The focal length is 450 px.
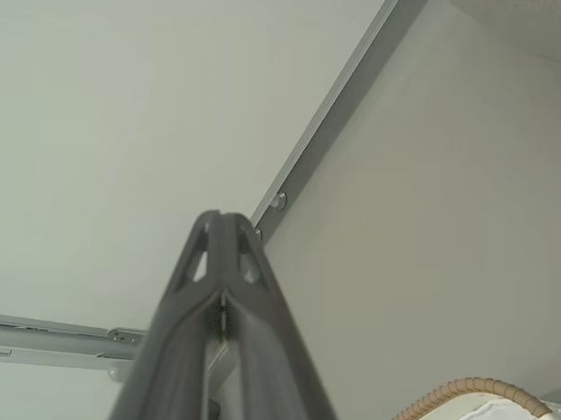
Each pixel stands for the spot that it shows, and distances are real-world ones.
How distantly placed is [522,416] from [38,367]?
720 mm

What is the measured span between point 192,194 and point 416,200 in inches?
14.39

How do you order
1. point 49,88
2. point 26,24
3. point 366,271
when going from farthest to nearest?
point 366,271
point 49,88
point 26,24

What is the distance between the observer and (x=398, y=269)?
64.8 cm

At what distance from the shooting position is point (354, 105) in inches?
31.84

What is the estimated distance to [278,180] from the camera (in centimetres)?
81.9

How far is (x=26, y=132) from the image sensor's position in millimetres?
604

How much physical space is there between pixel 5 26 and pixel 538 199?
665 mm

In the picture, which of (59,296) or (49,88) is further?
(59,296)

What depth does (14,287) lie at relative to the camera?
770 mm

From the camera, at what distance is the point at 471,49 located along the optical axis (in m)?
0.628

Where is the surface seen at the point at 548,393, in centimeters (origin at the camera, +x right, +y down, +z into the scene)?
(25.3, 17.5, 46.8)

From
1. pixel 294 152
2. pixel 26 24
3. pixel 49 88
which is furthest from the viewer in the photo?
pixel 294 152

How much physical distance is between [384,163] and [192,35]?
34.9 cm

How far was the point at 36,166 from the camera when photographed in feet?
2.106

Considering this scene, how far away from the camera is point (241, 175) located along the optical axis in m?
0.787

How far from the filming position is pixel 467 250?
57.3cm

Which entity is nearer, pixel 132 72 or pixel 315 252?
pixel 132 72

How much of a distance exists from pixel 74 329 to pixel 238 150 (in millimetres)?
522

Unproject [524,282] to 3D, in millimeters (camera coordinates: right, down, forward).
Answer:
(254, 75, 511)

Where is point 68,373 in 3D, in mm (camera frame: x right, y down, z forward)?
(-381, 299, 762)

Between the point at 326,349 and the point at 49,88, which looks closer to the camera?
the point at 49,88

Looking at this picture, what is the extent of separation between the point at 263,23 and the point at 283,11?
3.3cm
